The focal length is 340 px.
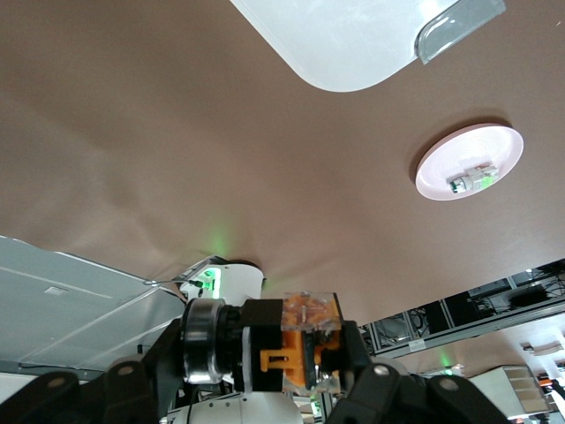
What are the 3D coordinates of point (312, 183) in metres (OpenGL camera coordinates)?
(0.050, 0.059, -0.618)

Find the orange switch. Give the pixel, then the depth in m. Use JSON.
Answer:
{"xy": [304, 349], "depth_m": 0.131}

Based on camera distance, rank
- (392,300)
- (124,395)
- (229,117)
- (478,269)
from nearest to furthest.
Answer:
1. (124,395)
2. (229,117)
3. (478,269)
4. (392,300)

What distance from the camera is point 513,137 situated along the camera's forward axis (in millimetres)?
560

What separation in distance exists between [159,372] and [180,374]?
0.077 ft

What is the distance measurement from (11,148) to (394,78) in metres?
0.550

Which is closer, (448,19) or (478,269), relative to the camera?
(448,19)

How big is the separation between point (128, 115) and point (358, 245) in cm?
56.4

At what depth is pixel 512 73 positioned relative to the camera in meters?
0.479

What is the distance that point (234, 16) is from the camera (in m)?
0.380

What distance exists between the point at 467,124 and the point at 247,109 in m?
0.351

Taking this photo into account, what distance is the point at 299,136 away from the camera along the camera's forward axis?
1.730 ft

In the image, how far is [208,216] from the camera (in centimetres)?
66.5

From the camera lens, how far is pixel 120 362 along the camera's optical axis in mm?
114

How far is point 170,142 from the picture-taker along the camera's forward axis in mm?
509

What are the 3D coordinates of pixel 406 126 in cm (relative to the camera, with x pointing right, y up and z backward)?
(19.0, 14.0, -53.5)

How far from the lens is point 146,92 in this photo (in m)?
0.440

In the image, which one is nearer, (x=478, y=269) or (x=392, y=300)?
(x=478, y=269)
